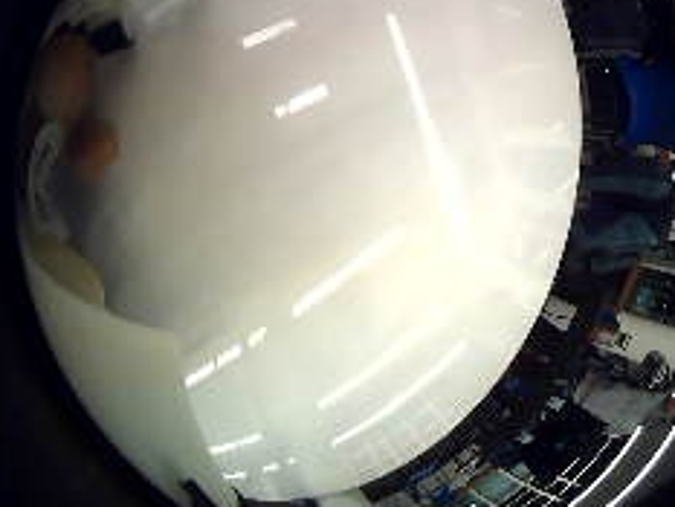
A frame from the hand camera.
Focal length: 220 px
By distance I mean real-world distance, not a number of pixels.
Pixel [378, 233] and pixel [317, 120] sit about 5.7 cm from each other.
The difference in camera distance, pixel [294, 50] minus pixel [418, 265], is -5.8 cm.
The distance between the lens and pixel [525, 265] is 16.8 cm.
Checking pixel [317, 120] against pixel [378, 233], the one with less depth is pixel [317, 120].
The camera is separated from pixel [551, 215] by 15.8 cm.
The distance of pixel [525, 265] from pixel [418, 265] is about 15.0 cm.
